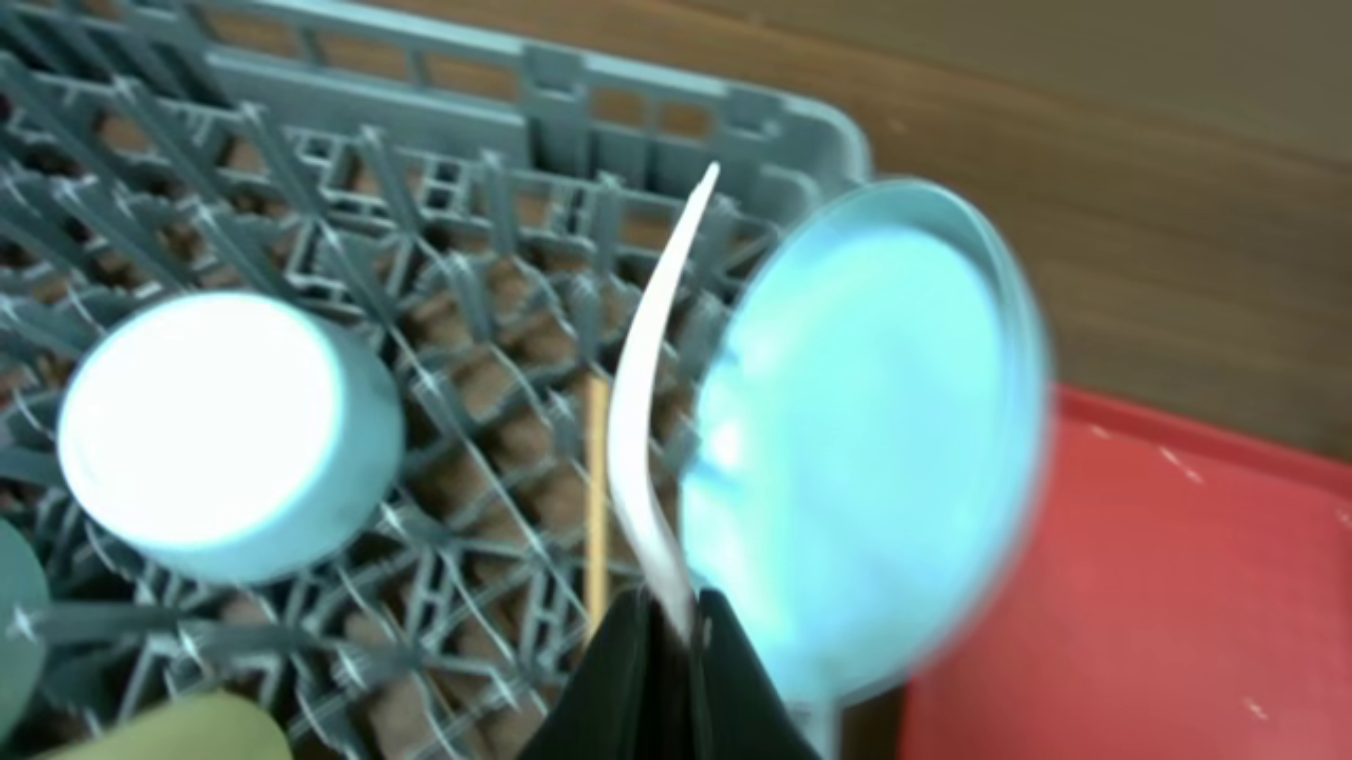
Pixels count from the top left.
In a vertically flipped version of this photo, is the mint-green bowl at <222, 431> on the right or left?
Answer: left
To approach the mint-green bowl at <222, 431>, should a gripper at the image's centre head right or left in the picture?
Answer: left
